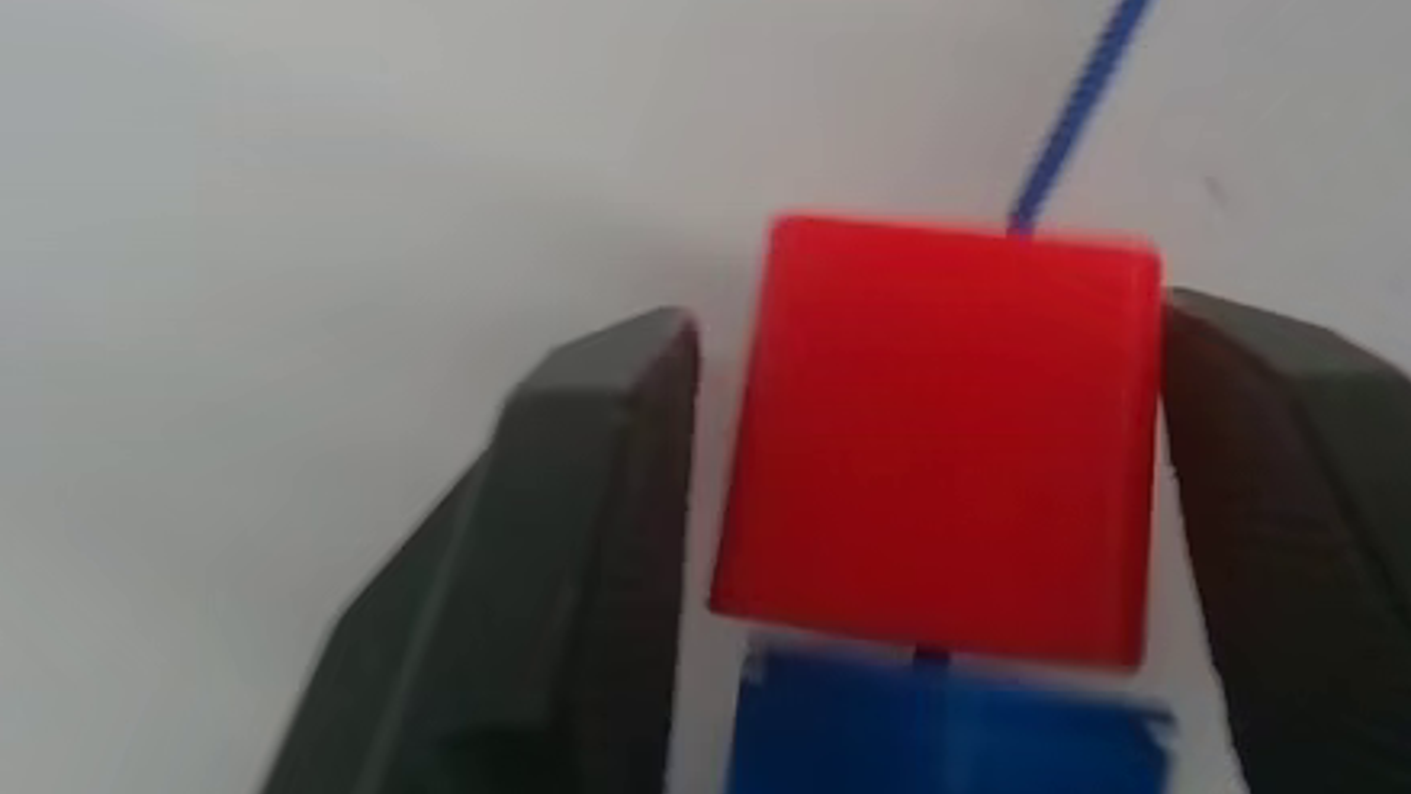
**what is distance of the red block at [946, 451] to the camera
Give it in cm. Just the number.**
8.8

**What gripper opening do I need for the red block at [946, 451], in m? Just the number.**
0.028

